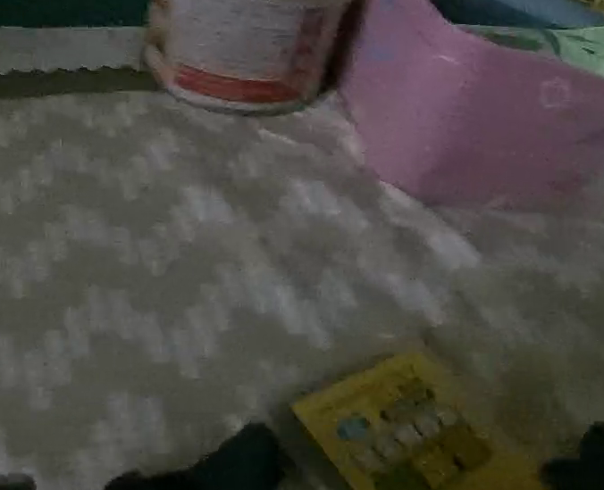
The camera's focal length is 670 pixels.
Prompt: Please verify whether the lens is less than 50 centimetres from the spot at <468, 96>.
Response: yes

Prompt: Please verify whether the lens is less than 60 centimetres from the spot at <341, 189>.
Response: yes

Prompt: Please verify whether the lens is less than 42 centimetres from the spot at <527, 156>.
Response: yes

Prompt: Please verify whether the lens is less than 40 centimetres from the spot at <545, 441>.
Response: yes

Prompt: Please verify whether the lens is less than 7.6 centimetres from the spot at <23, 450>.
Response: no

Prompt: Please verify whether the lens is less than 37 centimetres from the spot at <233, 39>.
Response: yes

